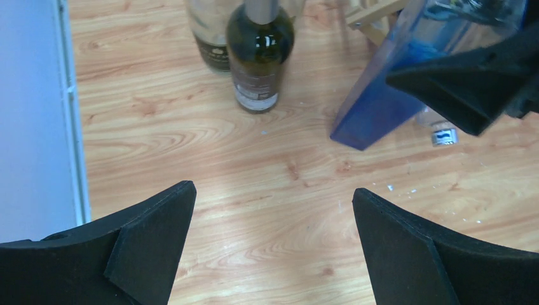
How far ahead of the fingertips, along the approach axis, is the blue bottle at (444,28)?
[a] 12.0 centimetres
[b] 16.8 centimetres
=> [a]
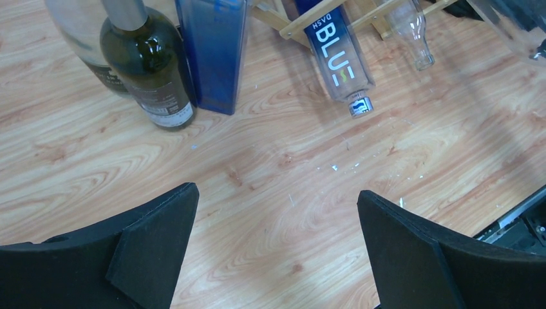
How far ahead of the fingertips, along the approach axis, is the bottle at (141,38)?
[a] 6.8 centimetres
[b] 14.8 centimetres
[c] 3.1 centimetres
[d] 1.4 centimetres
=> [b]
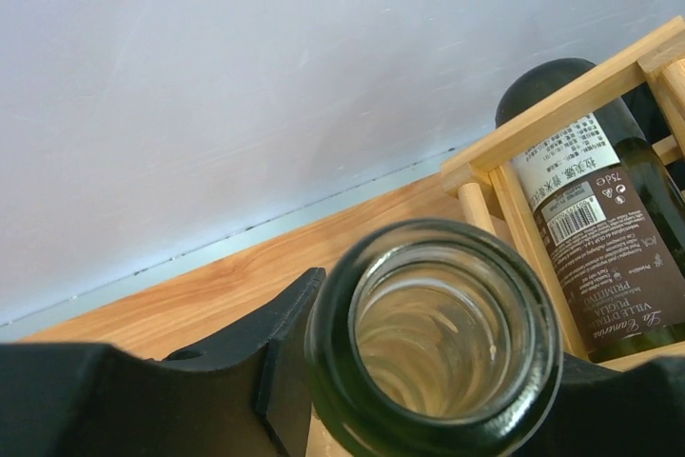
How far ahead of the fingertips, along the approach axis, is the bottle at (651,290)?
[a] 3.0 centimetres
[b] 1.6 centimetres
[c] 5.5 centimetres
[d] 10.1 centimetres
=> [b]
